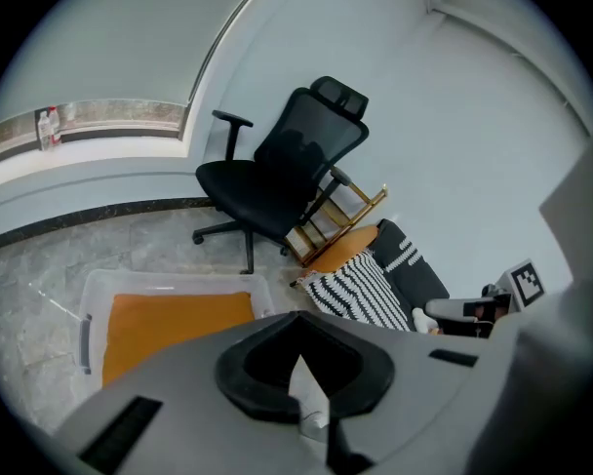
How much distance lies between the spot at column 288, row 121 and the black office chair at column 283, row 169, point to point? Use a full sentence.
The 3D distance between the spot at column 288, row 121 and the black office chair at column 283, row 169 comes to 29.3 cm.
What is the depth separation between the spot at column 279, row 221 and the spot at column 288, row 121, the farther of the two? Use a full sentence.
The spot at column 288, row 121 is farther from the camera than the spot at column 279, row 221 by 15.6 cm.
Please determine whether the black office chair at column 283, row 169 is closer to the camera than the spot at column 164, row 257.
No
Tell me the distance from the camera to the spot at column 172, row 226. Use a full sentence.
Looking through the camera, the spot at column 172, row 226 is about 72.3 cm away.
